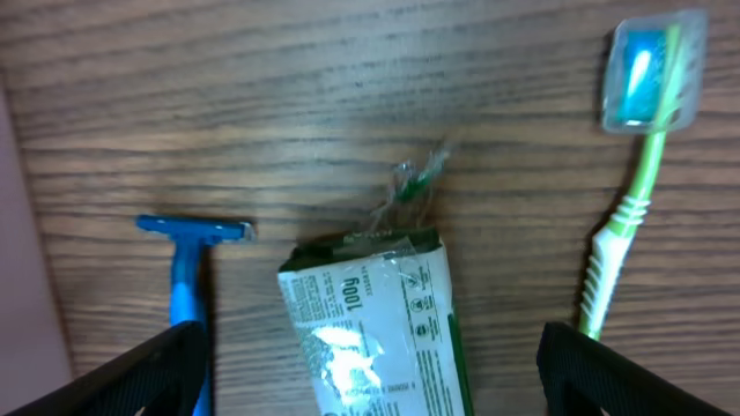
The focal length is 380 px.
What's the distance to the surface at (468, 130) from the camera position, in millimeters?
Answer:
Close to 139 mm.
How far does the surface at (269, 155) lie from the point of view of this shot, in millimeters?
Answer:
143 mm.
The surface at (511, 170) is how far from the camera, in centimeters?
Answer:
Somewhere near 14.1 cm.
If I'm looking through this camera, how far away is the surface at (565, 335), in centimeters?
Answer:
Maybe 8.2 cm.
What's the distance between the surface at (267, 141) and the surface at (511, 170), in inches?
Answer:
Best guess: 3.7 in.
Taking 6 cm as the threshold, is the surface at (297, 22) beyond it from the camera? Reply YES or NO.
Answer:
YES.
